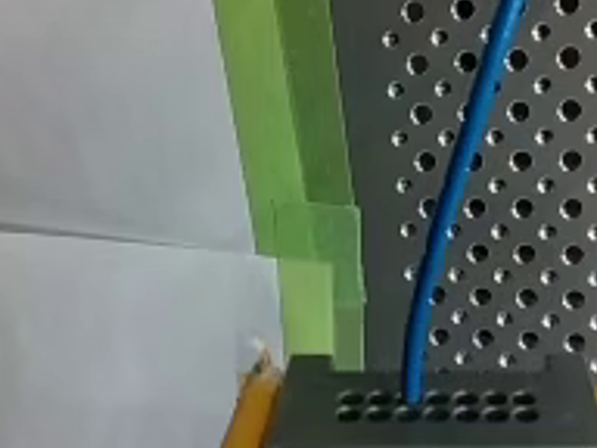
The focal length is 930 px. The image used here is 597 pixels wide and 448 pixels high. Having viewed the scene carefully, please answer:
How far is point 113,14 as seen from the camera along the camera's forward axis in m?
0.422

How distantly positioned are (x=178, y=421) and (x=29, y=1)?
0.700 feet

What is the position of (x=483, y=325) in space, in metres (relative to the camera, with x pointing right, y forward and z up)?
(0.080, 0.401, -0.044)

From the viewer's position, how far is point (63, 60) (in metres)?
0.441

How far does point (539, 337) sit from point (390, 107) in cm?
11.7

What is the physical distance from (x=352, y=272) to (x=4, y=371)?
220 mm

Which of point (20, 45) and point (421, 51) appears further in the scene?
point (20, 45)

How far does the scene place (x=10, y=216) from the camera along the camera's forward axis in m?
0.487

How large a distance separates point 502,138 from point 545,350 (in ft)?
0.313

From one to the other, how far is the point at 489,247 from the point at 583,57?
8.7 centimetres

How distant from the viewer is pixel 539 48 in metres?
0.354

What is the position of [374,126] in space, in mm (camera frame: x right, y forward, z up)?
(32, 390, 41)

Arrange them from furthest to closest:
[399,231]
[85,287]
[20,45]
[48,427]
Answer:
[48,427], [85,287], [20,45], [399,231]

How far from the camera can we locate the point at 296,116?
1.319ft

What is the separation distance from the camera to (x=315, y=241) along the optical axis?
419mm

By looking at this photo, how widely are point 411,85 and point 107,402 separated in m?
0.246

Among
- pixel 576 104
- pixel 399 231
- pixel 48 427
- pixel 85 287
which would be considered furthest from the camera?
pixel 48 427

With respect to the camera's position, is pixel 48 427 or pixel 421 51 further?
pixel 48 427

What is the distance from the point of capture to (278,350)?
1.472 ft

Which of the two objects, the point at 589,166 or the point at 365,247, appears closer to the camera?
the point at 589,166

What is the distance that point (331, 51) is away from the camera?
38.7 cm

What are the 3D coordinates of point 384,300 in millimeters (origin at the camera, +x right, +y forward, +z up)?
(38, 416, -34)

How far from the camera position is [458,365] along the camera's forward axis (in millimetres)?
413
